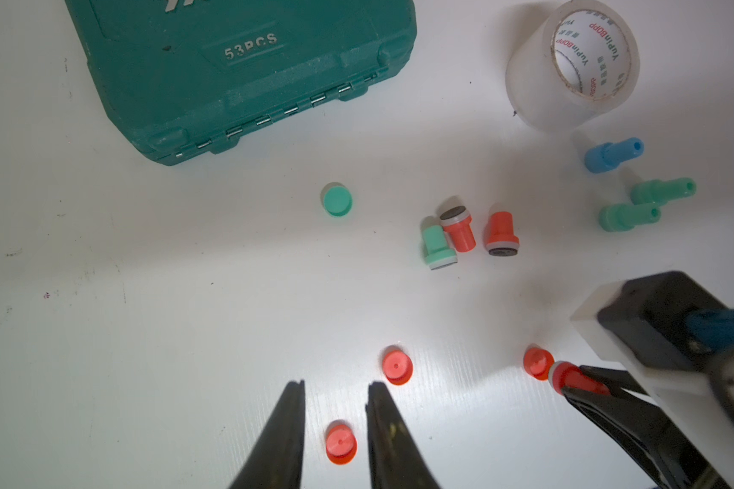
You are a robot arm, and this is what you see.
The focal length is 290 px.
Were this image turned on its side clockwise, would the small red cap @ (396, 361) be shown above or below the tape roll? above
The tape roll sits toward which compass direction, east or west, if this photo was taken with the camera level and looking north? east
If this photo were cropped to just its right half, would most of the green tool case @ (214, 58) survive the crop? no
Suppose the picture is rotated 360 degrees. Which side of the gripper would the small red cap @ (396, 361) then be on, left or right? right
